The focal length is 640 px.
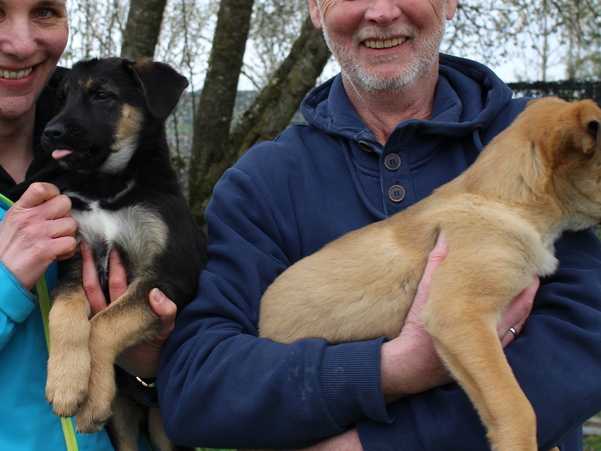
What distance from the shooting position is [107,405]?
252 cm

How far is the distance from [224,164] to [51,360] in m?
4.32

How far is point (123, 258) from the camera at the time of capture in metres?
3.01

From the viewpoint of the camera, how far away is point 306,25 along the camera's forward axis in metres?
7.00

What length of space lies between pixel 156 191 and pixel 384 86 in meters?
1.22

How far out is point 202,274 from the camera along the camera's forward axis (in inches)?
106

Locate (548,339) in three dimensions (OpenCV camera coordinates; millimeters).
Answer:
(871, 400, 2330)

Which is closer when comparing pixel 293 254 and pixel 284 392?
pixel 284 392

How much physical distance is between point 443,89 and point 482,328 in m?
1.27

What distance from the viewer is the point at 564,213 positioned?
280cm

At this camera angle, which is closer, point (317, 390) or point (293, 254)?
point (317, 390)

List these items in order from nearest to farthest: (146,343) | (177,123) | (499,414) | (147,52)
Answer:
1. (499,414)
2. (146,343)
3. (147,52)
4. (177,123)

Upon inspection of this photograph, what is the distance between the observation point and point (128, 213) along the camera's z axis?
304cm

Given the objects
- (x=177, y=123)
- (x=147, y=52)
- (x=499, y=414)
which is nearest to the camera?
(x=499, y=414)

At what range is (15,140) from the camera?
9.09 ft

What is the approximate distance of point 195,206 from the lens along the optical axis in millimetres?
6499

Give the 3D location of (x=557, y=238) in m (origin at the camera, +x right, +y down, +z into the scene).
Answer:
(1.08, 0.05, 2.78)

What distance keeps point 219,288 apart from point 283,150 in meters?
0.67

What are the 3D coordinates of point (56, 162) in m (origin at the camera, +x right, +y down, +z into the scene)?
(-1.12, -0.29, 2.84)

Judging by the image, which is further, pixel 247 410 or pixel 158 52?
pixel 158 52

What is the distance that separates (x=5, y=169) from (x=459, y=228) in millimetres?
1932

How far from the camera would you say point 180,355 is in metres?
2.43

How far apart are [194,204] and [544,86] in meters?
4.16
